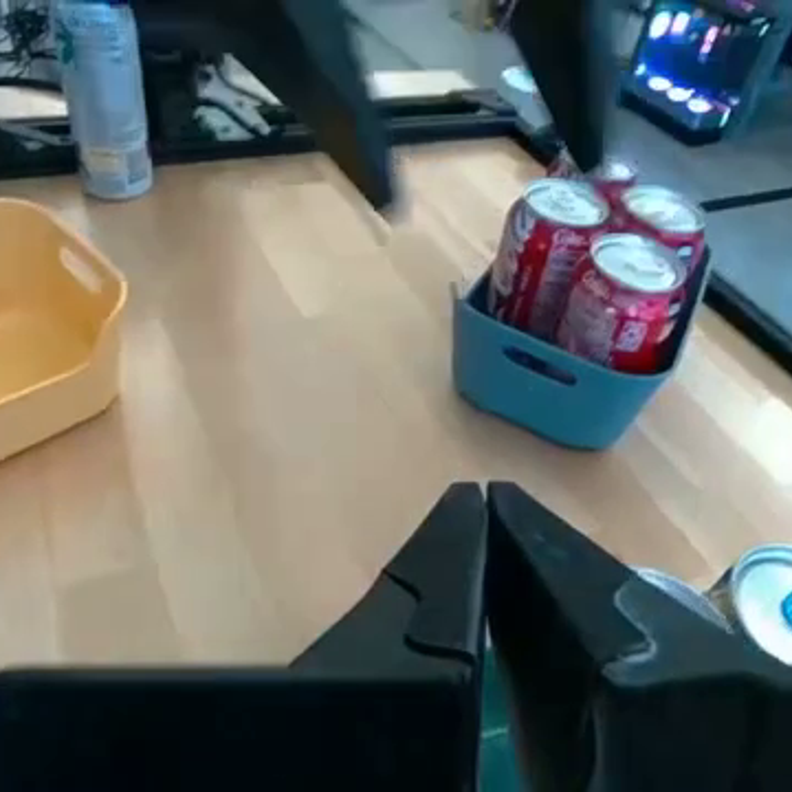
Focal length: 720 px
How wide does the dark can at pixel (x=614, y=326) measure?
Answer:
5.7 centimetres
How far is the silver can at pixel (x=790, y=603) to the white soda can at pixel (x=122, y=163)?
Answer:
57.1 centimetres
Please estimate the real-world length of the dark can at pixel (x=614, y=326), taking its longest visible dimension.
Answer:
8.0 centimetres
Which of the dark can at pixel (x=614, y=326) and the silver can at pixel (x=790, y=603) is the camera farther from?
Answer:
the dark can
